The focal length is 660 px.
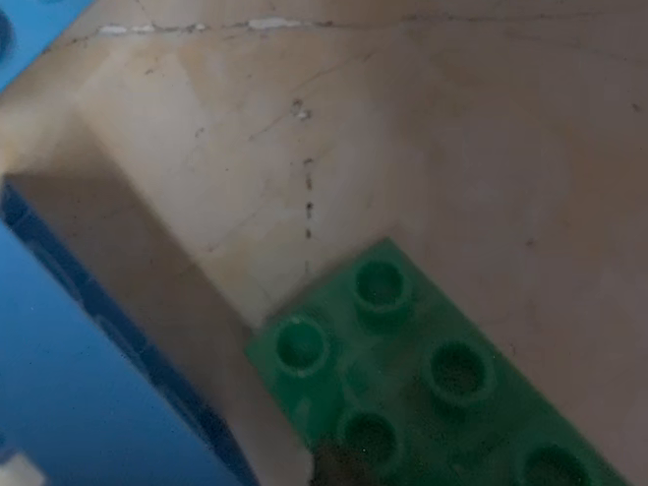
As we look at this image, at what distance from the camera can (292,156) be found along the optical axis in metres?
0.131

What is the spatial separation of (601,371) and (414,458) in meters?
0.072

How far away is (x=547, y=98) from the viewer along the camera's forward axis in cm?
15.1

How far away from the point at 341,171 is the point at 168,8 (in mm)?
45

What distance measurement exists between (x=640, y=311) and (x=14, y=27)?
0.140 metres

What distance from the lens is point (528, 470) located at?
11.1 centimetres

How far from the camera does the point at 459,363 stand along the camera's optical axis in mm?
118

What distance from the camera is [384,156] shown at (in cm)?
13.9

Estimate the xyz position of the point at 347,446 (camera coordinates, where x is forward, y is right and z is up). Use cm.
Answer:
(10.7, 0.2, -2.7)

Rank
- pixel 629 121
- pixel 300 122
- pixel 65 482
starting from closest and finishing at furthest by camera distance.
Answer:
pixel 65 482 → pixel 300 122 → pixel 629 121

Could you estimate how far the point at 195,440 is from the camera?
102 mm

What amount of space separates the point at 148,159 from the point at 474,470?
0.067m

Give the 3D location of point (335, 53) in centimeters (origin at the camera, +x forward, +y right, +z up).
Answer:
(13.0, 0.2, 3.4)

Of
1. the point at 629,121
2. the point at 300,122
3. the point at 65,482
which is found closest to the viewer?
the point at 65,482

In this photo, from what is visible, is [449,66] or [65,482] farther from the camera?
[449,66]

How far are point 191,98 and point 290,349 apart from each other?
45mm

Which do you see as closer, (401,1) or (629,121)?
(401,1)

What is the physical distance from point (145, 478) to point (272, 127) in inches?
2.44

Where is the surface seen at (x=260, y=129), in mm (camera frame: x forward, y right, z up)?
(127, -12, 20)

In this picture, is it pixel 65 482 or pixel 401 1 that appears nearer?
pixel 65 482

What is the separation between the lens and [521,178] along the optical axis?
15.2cm

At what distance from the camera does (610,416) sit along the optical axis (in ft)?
0.566

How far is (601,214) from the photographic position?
0.161m
